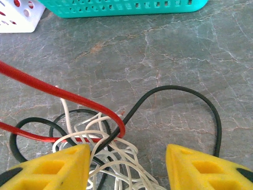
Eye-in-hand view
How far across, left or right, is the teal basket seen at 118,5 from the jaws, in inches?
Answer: 0.4 to the left
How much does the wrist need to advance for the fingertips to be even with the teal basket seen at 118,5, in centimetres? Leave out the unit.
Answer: 13.0
